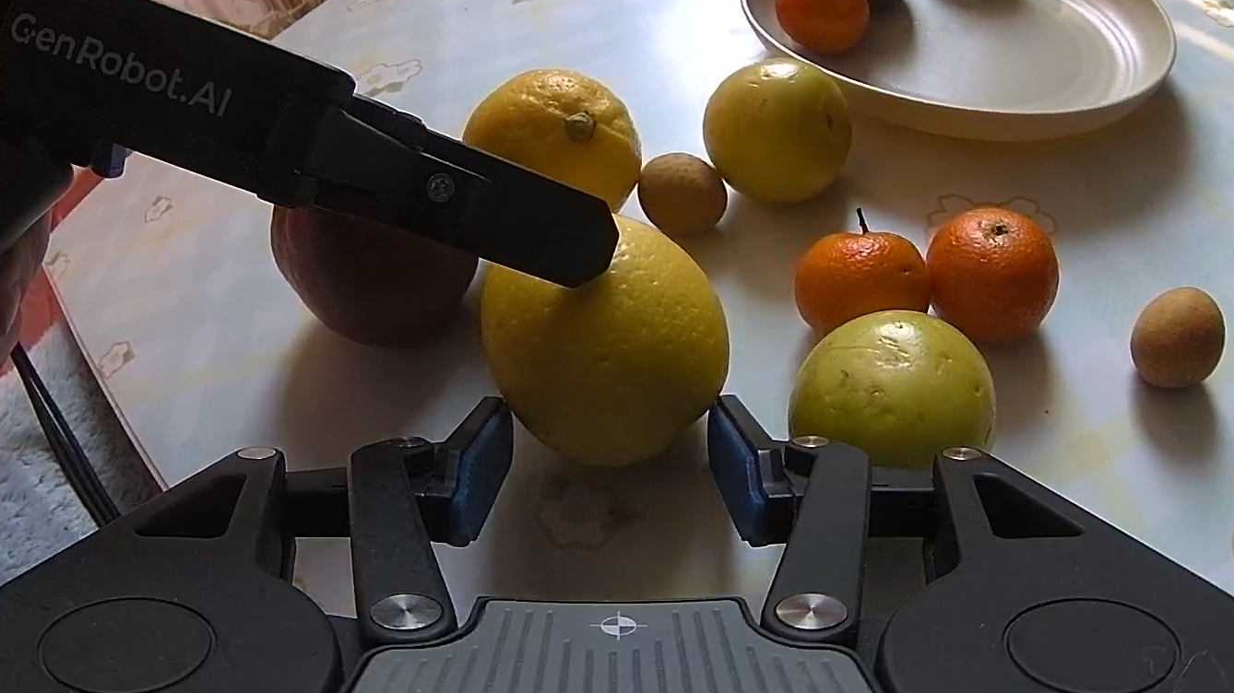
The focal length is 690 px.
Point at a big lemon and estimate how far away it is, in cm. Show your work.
Pixel: (603, 368)
Endpoints: (498, 390), (719, 303)
Span in pixels = sqrt((719 - 498)**2 + (390 - 303)**2) = 238 px
Physical span ~ 4.6 cm
Depth = focal length * physical span / span in pixels = 690 * 4.6 / 238 = 13.3 cm
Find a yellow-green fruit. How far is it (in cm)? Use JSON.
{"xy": [895, 384], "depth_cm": 12.5}
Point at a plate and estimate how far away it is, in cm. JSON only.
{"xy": [1054, 47], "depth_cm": 24.7}
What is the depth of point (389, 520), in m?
0.076
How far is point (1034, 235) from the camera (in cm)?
15.5
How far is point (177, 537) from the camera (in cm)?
6.7
